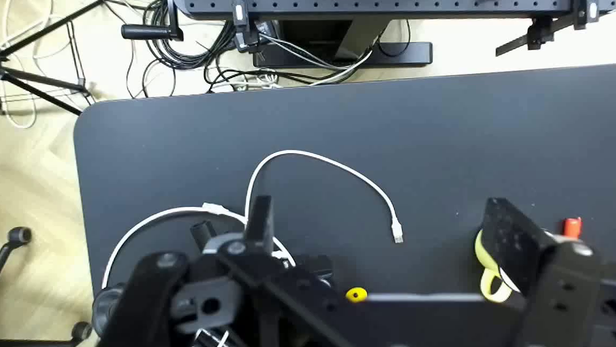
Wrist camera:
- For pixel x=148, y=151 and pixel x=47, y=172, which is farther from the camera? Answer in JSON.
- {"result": "pixel x=47, y=172"}
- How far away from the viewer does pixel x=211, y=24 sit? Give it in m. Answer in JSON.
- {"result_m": 1.32}
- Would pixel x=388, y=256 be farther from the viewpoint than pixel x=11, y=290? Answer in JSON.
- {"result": false}
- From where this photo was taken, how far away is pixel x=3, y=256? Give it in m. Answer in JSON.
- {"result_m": 1.29}
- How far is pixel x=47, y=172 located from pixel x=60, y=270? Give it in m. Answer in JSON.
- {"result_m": 0.35}
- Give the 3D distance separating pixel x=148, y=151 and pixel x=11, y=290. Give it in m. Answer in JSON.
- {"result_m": 1.23}
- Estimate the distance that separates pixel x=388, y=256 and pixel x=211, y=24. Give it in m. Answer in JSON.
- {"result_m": 1.04}
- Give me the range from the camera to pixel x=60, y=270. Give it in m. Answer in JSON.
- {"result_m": 1.39}
